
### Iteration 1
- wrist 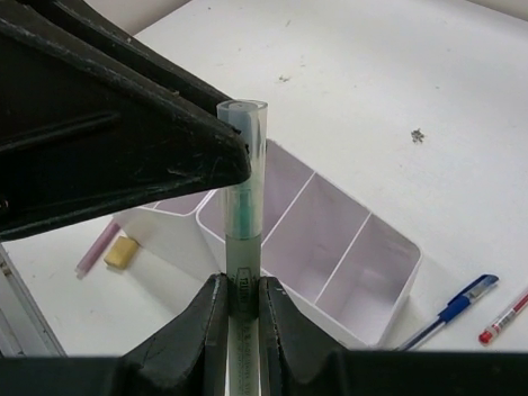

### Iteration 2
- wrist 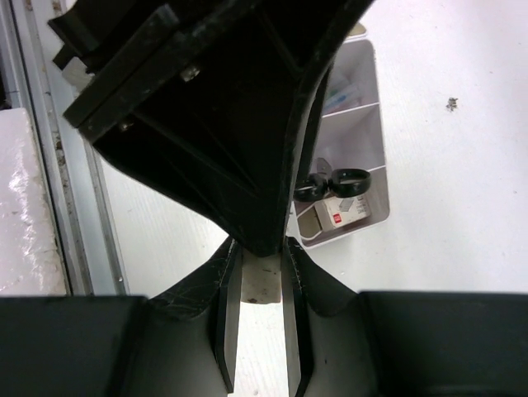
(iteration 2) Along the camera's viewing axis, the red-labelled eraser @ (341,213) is 30.9 centimeters out.
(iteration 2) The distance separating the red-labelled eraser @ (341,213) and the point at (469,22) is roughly 37.4 centimeters.
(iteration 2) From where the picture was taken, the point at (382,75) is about 41.3 centimeters away.
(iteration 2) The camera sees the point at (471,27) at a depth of 45.6 centimeters.
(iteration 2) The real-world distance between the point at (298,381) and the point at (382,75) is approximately 42.2 centimeters.
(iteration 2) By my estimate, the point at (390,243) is 37.0 centimeters from the camera.
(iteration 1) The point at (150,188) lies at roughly 12.1 centimeters from the camera.
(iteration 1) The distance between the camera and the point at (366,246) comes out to 37.5 centimeters.
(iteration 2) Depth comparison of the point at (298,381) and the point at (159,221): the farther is the point at (159,221).
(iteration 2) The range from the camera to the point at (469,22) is 45.7 centimeters.
